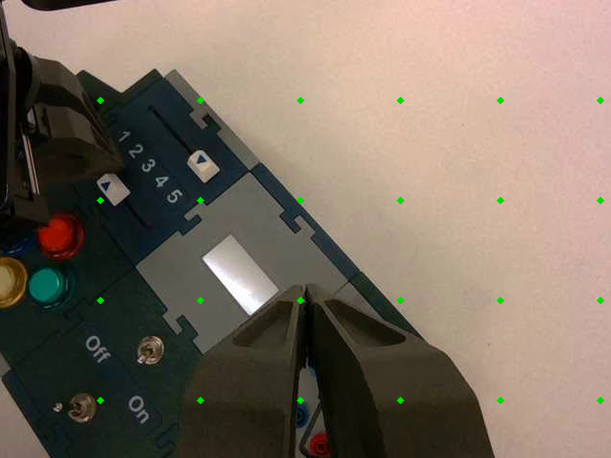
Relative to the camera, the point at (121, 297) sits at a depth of 25.3 cm.
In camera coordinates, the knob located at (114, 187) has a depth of 26.7 cm.
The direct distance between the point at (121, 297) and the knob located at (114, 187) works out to 7.5 cm.
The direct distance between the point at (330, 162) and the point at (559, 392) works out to 25.6 cm.
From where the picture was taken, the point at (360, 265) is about 34.4 cm away.
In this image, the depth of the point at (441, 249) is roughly 34.6 cm.
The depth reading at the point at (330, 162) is 36.4 cm.
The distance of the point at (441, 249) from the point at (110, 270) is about 25.6 cm.
